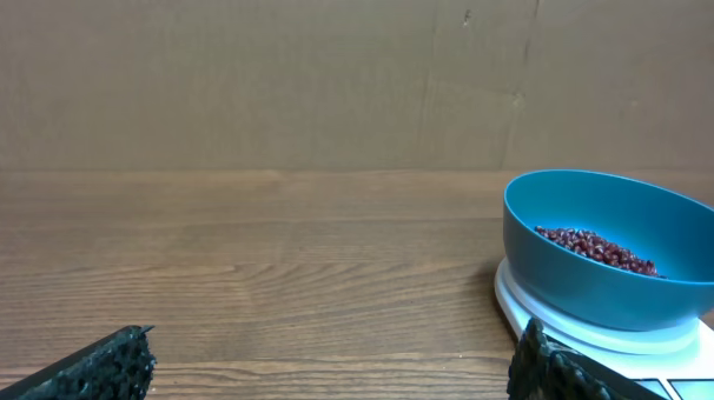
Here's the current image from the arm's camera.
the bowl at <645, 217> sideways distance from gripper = 11 inches to the right
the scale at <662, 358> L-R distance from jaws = 9 inches to the right
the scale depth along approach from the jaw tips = 5 inches
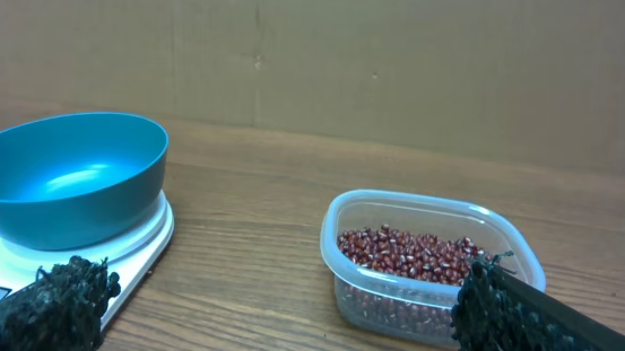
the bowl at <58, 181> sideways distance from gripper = 9 inches to the left
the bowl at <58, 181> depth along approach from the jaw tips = 10 inches
